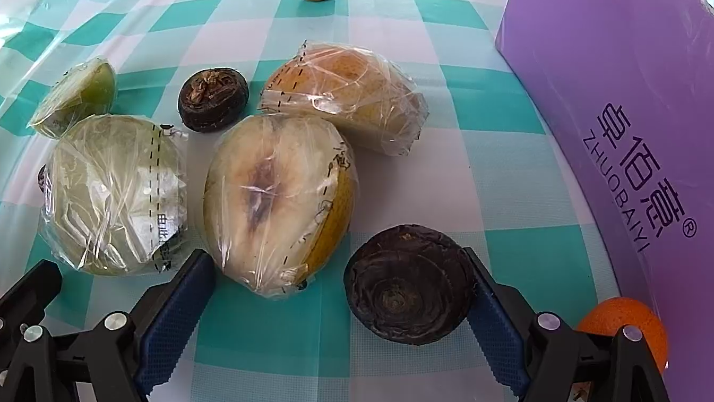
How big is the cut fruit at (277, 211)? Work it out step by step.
Real span ≈ 5.8 cm
Edge pixels: (269, 295), (287, 116)
Span in the image = √((287 − 269)² + (295 − 116)²) = 180 px
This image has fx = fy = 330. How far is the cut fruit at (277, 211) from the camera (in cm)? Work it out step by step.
Depth = focal length × real span / span in the image = 330 × 5.8 / 180 = 10.6 cm
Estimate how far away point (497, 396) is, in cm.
8.6
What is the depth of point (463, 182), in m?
0.140
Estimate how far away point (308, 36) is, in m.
0.208
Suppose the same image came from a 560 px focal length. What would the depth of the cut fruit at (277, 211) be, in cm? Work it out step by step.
Depth = focal length × real span / span in the image = 560 × 5.8 / 180 = 18.0 cm
